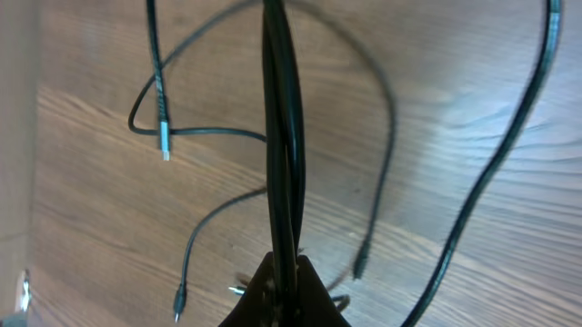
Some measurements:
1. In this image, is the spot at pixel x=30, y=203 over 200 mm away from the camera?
yep
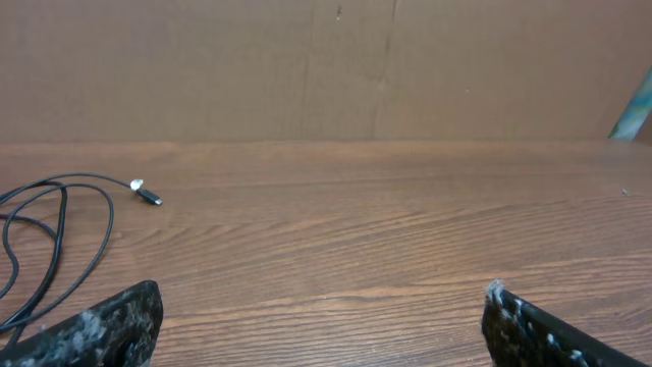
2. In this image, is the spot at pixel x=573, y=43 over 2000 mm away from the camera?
nope
